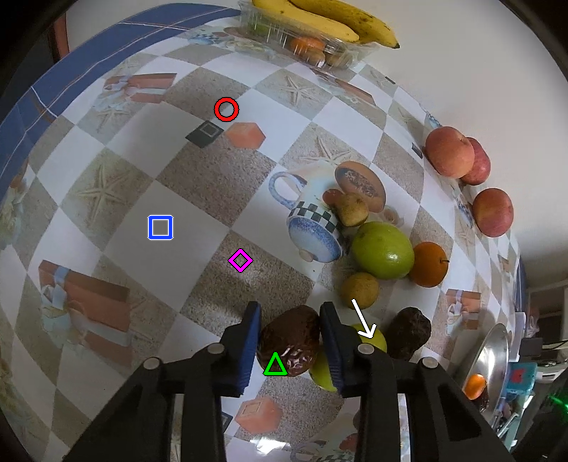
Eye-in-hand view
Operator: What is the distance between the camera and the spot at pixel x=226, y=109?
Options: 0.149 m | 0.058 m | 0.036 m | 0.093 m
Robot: 0.149 m
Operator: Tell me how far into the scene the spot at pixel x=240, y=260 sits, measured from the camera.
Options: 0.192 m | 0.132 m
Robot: 0.132 m
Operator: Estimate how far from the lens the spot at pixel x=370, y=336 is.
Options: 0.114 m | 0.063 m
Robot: 0.114 m
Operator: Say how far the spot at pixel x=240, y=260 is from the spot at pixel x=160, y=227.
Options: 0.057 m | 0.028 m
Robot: 0.057 m
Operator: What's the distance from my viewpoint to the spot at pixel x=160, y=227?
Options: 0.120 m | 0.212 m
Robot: 0.120 m
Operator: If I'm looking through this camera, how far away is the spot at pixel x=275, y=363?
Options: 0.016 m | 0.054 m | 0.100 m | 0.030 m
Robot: 0.100 m
